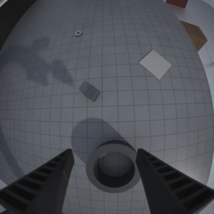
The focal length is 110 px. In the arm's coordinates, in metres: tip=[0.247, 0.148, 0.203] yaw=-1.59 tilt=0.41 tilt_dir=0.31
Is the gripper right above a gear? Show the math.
Gear: at (78, 33)
Where the gripper would land: (113, 139)
Offset right in the picture ≈ -0.103 m
Offset up in the picture ≈ 0.315 m
Picture right, in the arm's axes = (cos(yaw), sin(yaw)) = (cos(-1.59), sin(-1.59)) = (-0.019, -1.000)
Picture up, in the arm's axes = (-sin(yaw), cos(yaw)) = (1.000, -0.019)
Move = offset right × picture right + offset up × picture up = -0.103 × (-0.019, -1.000) + 0.315 × (1.000, -0.019) = (0.317, 0.097) m
Goal = tip + move = (0.247, 0.148) + (0.317, 0.097) = (0.564, 0.245) m
Length of the move = √(0.317² + 0.097²) = 0.332 m
Lined up (within 0.02 m)? 0.332 ≥ 0.02, so no
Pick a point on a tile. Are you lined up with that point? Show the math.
Tile: at (155, 64)
Where the gripper would land: (113, 139)
Offset right in the picture ≈ 0.114 m
Offset up in the picture ≈ 0.177 m
Picture right, in the arm's axes = (cos(yaw), sin(yaw)) = (cos(-1.59), sin(-1.59)) = (-0.019, -1.000)
Picture up, in the arm's axes = (-sin(yaw), cos(yaw)) = (1.000, -0.019)
Move = offset right × picture right + offset up × picture up = 0.114 × (-0.019, -1.000) + 0.177 × (1.000, -0.019) = (0.175, -0.117) m
Goal = tip + move = (0.247, 0.148) + (0.175, -0.117) = (0.422, 0.031) m
Length of the move = √(0.175² + (-0.117)²) = 0.211 m
Lined up (within 0.02 m)? 0.211 ≥ 0.02, so no
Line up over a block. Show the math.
Block: at (92, 93)
Where the gripper would land: (113, 139)
Offset right in the picture ≈ -0.041 m
Offset up in the picture ≈ 0.096 m
Picture right, in the arm's axes = (cos(yaw), sin(yaw)) = (cos(-1.59), sin(-1.59)) = (-0.019, -1.000)
Picture up, in the arm's axes = (-sin(yaw), cos(yaw)) = (1.000, -0.019)
Move = offset right × picture right + offset up × picture up = -0.041 × (-0.019, -1.000) + 0.096 × (1.000, -0.019) = (0.097, 0.039) m
Goal = tip + move = (0.247, 0.148) + (0.097, 0.039) = (0.344, 0.187) m
Length of the move = √(0.097² + 0.039²) = 0.105 m
Lined up before the move (within 0.02 m)? 0.105 ≥ 0.02, so no
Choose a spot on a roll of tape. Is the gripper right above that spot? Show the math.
Roll of tape: at (109, 180)
Where the gripper would land: (113, 139)
Offset right in the picture ≈ -0.006 m
Offset up in the picture ≈ -0.090 m
Picture right, in the arm's axes = (cos(yaw), sin(yaw)) = (cos(-1.59), sin(-1.59)) = (-0.019, -1.000)
Picture up, in the arm's axes = (-sin(yaw), cos(yaw)) = (1.000, -0.019)
Move = offset right × picture right + offset up × picture up = -0.006 × (-0.019, -1.000) + (-0.090) × (1.000, -0.019) = (-0.090, 0.008) m
Goal = tip + move = (0.247, 0.148) + (-0.090, 0.008) = (0.157, 0.156) m
Length of the move = √((-0.090)² + 0.008²) = 0.090 m
Lined up (within 0.02 m)? 0.090 ≥ 0.02, so no
